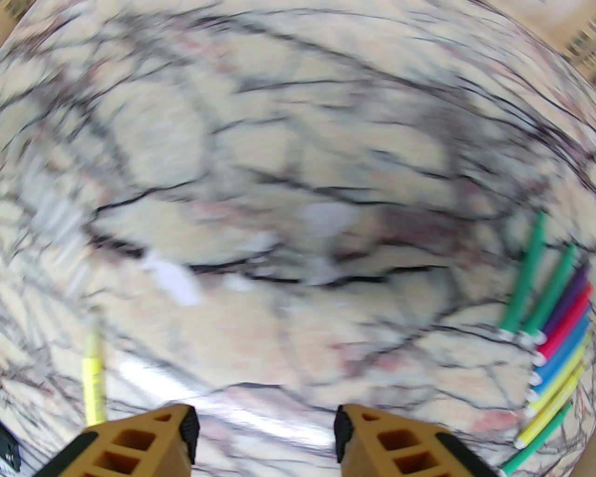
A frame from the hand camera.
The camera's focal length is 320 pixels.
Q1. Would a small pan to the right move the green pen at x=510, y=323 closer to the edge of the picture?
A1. no

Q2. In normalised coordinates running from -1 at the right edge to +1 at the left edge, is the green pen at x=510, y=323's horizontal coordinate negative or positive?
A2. negative

